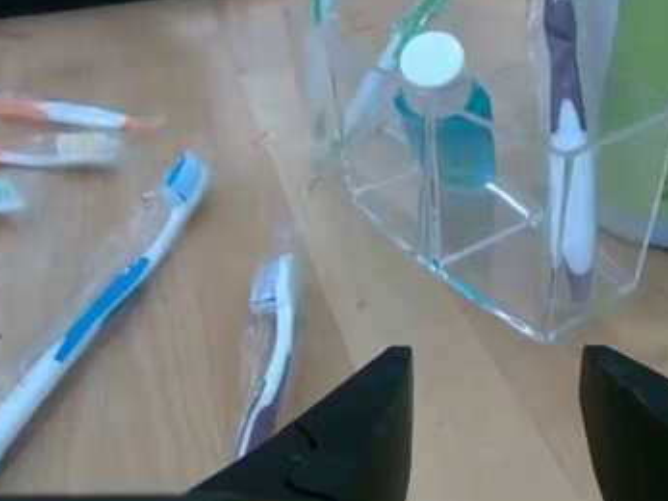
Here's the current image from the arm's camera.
- Estimate how far from the lens the spot at pixel column 478, row 422 is. (in millimetres) Just the number.
= 195
- Give me the range from the camera to the spot at pixel column 588, row 14. (in millimetres) Just the number.
= 220
- Between the spot at pixel column 420, row 395 and the spot at pixel column 31, row 316, which is nearer the lens?
= spot at pixel column 420, row 395
- Check which of the spot at pixel column 266, row 68 and the spot at pixel column 387, row 234 is farther from the camera.
= spot at pixel column 266, row 68
- What is the true 3D distance from the spot at pixel column 447, row 89 to the spot at pixel column 420, row 395? (in millimetres) Just the number.
= 105
